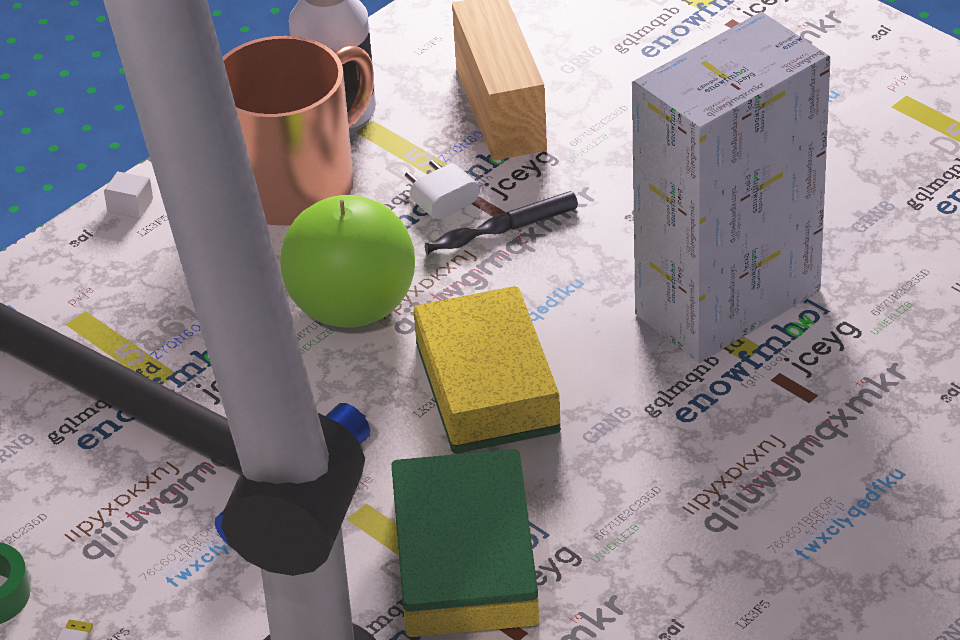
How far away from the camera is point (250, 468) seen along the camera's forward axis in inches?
56.79

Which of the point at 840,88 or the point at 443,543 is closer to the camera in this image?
the point at 443,543

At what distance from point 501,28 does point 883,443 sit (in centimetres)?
41.1

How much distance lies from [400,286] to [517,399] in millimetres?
119

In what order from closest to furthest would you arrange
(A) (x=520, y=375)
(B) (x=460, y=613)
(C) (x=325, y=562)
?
(C) (x=325, y=562)
(B) (x=460, y=613)
(A) (x=520, y=375)

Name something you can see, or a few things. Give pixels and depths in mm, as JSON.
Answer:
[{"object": "block", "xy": [499, 77], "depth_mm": 1900}]

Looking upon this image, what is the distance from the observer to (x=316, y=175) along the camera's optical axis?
1.866m

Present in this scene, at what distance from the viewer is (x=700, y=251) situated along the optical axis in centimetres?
171.3

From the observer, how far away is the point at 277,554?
1.463 m

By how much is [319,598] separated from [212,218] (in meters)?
0.253

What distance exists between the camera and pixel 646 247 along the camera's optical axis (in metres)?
1.758

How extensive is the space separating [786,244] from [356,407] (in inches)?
10.88

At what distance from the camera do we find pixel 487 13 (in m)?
1.952

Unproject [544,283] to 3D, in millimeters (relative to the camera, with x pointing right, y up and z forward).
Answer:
(40, 23, 1833)

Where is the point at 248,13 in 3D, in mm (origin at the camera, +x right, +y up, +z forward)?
(-284, 376, 3600)

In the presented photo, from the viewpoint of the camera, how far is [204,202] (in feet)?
4.356

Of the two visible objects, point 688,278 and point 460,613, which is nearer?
point 460,613

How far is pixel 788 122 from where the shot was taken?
1.702m
